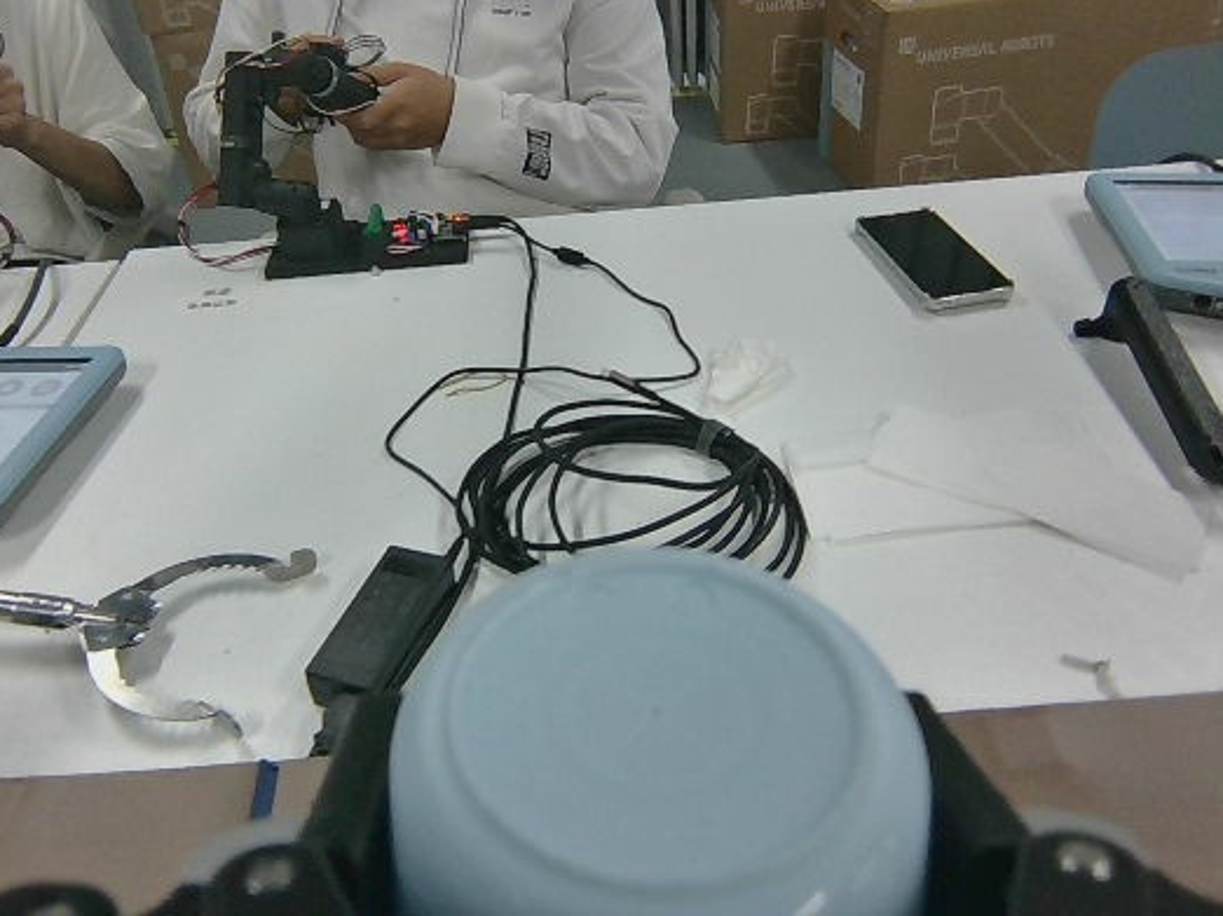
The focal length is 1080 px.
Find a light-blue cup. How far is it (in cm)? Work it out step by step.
Position in the image: (638, 734)
Edges: (397, 733), (917, 733)
Size in the image = 917 - 397 = 520 px
Actual size ≈ 5.9 cm
Distance from the camera = focal length × actual size / size in the image = 1080 × 5.9 / 520 = 12.3 cm
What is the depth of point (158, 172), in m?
1.395
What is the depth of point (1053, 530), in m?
0.693
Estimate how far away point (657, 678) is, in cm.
12.5
